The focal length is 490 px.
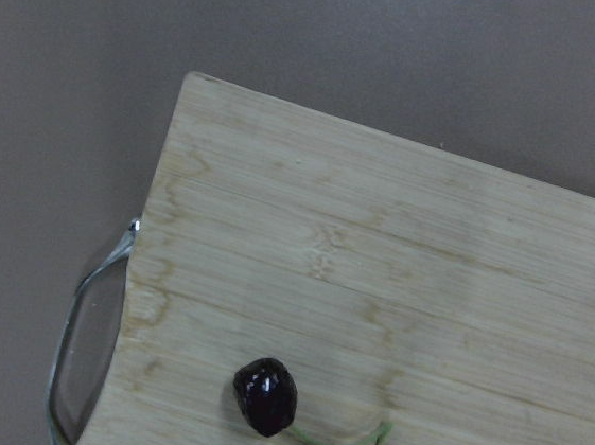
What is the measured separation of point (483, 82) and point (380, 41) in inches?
1.86

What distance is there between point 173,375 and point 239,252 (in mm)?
55

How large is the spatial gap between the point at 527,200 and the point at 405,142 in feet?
0.178

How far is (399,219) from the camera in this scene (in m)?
0.196

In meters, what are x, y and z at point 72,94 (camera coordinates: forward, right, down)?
(0.202, -0.095, -0.054)

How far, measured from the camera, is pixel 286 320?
19.6cm

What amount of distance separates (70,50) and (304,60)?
99mm

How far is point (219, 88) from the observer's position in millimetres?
189

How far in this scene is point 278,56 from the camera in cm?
20.6

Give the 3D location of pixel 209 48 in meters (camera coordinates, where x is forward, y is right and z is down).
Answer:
(0.204, -0.037, -0.074)

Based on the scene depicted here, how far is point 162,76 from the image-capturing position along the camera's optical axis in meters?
0.204

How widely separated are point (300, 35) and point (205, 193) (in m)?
0.079

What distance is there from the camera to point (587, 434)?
0.670 feet

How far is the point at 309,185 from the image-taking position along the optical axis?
19.3 centimetres

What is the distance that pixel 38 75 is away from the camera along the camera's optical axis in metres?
0.201

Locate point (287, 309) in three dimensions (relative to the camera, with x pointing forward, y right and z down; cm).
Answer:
(19.5, -0.4, 3.5)

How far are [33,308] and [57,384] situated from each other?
0.111ft

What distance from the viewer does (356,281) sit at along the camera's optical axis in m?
0.196
